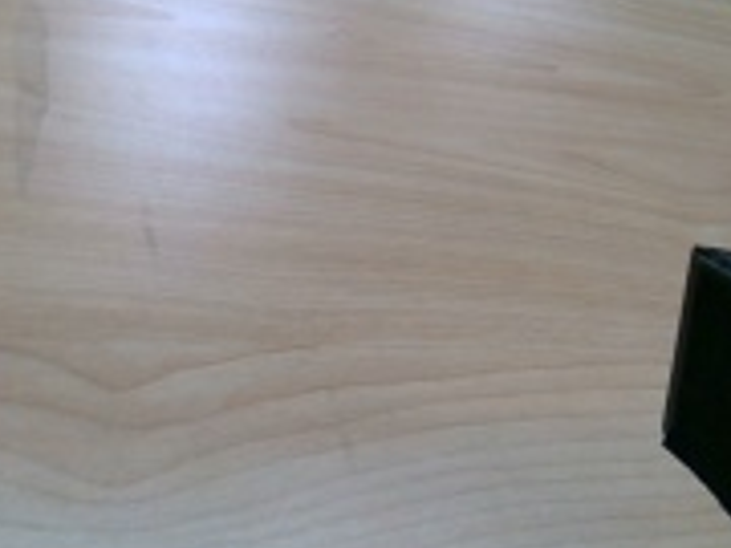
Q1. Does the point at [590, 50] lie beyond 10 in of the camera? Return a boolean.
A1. true

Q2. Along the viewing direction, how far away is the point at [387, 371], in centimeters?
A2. 24.7 cm

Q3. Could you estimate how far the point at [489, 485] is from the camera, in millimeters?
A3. 237 mm

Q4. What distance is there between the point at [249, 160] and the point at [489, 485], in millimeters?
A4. 123 mm

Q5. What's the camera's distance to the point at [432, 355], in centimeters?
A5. 25.9 cm

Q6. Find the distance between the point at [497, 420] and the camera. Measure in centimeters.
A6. 25.2 cm

